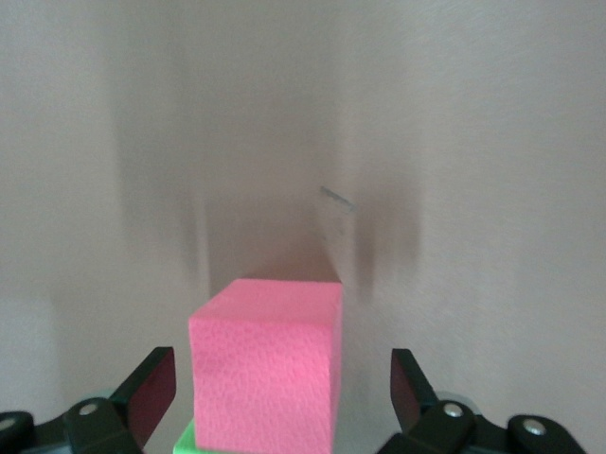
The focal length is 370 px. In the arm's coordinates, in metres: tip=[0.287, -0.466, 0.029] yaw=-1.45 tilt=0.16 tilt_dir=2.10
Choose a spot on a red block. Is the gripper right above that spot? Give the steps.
Red block: at (267, 365)
Where the gripper would land: (283, 369)
Gap right in the image ~ -0.001 m
Gap up in the image ~ 0.015 m
Image right, in the arm's axes = (cos(yaw), sin(yaw)) = (cos(-1.45), sin(-1.45)) = (0.121, -0.993)
Image up, in the arm's axes = (-sin(yaw), cos(yaw)) = (0.993, 0.121)
Move = gap right * image right + gap up * image up = -0.001 * (0.121, -0.993) + 0.015 * (0.993, 0.121) = (0.015, 0.003) m
Target = tip + move = (0.287, -0.466) + (0.015, 0.003) = (0.302, -0.463) m
Distance to move = sqrt(0.015**2 + 0.003**2) = 0.015 m
Lined up (within 0.02 m)? 0.015 < 0.02, so yes
